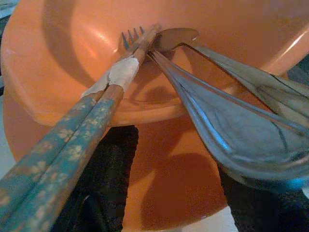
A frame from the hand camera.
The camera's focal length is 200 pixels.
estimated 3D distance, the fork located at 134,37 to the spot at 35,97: 10.0 cm
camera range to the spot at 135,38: 16.5 cm
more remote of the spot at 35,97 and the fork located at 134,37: the fork located at 134,37
